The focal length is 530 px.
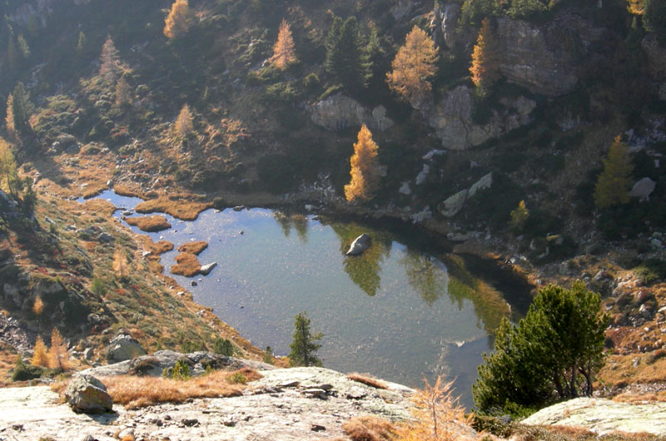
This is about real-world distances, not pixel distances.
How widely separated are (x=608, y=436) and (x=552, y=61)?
6624 centimetres

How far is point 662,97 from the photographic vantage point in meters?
67.3

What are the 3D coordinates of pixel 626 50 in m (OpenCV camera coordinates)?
(39.45, -22.89, 71.00)

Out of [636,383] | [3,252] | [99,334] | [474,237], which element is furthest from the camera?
[474,237]

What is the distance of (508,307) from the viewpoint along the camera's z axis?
191 feet

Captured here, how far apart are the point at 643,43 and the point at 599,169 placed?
17759mm

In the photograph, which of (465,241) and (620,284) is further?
(465,241)

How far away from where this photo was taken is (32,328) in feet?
166

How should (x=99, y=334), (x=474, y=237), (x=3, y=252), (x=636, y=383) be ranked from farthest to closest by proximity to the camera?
(x=474, y=237)
(x=3, y=252)
(x=99, y=334)
(x=636, y=383)

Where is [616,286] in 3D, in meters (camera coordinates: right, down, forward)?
(29.22, 6.82, 54.44)

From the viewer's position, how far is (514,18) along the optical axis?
77.9 m

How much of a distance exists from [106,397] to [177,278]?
51488mm

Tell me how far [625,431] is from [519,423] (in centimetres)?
484

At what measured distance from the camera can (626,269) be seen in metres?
55.6

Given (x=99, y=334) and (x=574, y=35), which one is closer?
(x=99, y=334)

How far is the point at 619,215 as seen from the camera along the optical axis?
201ft

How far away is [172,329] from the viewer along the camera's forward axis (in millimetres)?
56156

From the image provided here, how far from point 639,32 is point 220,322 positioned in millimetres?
64865

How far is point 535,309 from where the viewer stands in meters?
34.8

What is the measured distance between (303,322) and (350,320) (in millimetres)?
13272

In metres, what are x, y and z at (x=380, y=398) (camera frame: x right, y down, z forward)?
(2.66, 10.11, 29.91)

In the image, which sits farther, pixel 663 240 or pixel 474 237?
pixel 474 237

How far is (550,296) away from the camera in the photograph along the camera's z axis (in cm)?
3188
